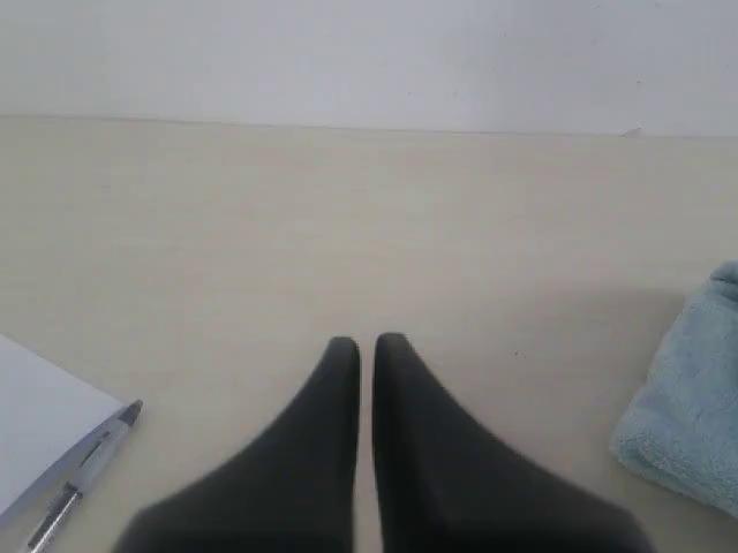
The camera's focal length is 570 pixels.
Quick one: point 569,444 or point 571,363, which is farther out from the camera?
point 571,363
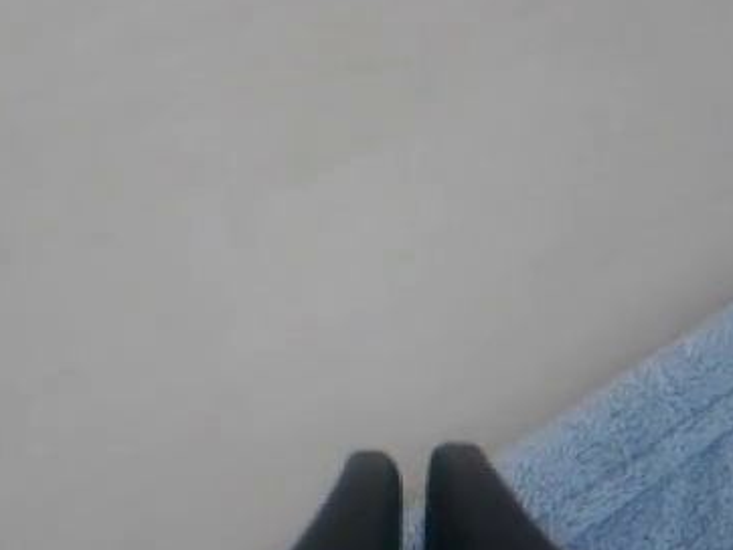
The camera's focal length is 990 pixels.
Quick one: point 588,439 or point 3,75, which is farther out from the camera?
point 3,75
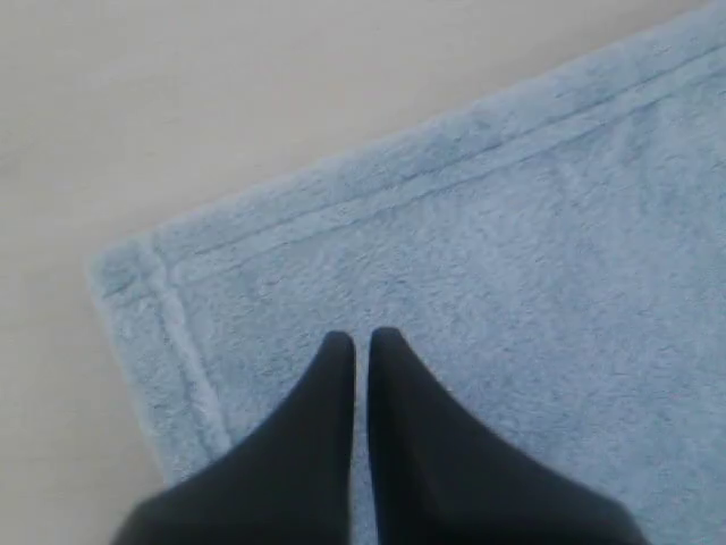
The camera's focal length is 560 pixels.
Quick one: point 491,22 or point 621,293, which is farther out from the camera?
point 491,22
